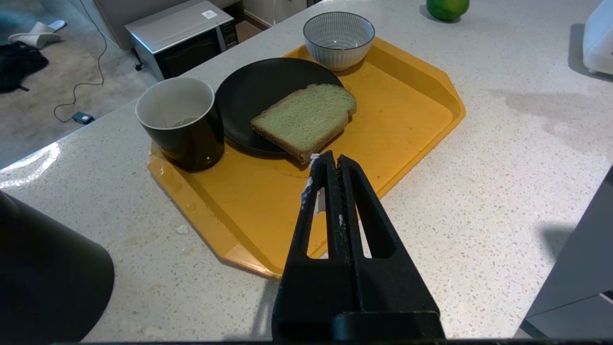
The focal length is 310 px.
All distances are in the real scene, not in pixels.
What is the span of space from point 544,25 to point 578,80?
0.565 ft

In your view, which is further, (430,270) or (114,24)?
(114,24)

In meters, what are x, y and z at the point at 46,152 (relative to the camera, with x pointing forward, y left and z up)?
(0.444, 0.369, 0.034)

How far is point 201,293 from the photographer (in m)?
0.33

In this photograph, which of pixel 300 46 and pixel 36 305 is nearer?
pixel 36 305

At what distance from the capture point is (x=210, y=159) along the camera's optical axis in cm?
41.0

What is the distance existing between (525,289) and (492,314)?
5.0 cm

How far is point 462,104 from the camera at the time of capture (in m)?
0.47

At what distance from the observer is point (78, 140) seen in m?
0.46

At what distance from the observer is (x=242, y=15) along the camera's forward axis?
86.20 inches

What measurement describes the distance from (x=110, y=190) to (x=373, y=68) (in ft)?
1.47

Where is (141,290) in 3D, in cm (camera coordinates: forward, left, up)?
(33.6, 17.7, -12.3)

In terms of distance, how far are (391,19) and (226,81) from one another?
1.235 feet

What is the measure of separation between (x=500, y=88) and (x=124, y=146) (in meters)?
0.60

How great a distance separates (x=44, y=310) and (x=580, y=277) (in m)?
0.99

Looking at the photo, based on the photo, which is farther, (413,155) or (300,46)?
(300,46)

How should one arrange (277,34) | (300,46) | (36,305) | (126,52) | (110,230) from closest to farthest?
(36,305) → (110,230) → (300,46) → (277,34) → (126,52)

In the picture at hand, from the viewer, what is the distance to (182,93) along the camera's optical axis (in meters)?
0.39

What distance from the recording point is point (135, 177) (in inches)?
16.59

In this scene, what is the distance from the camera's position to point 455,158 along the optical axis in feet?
1.42

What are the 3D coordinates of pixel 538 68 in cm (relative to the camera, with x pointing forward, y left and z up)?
(54.5, -41.0, 19.0)

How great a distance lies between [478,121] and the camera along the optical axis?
0.47 meters

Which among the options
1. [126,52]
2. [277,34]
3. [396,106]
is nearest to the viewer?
[396,106]
